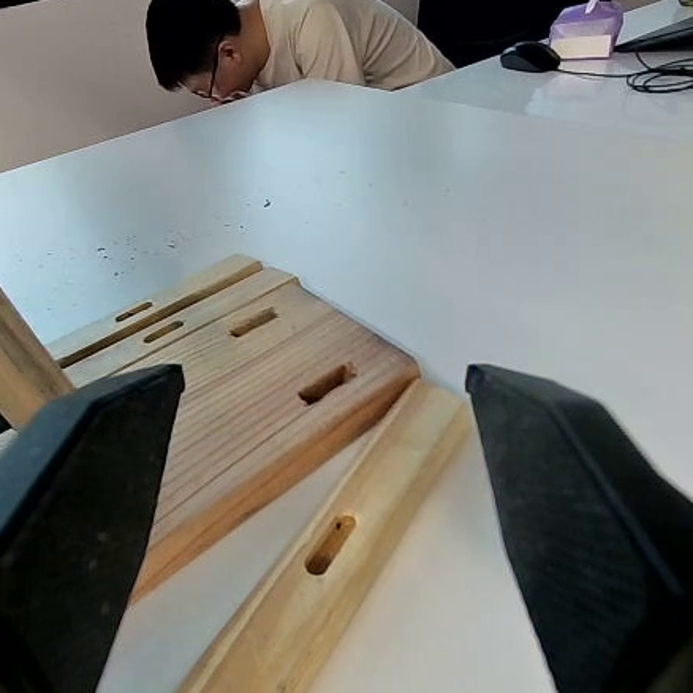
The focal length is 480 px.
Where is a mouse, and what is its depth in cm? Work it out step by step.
Pixel: (529, 57)
Endpoints: (500, 56), (559, 56)
Apparent size = 559 − 500 = 59 px
Actual size ≈ 9.1 cm
Distance from the camera = focal length × actual size / apparent size = 480 × 9.1 / 59 = 74.0 cm
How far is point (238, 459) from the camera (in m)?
0.237
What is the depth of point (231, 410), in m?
0.263
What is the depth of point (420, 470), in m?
0.225
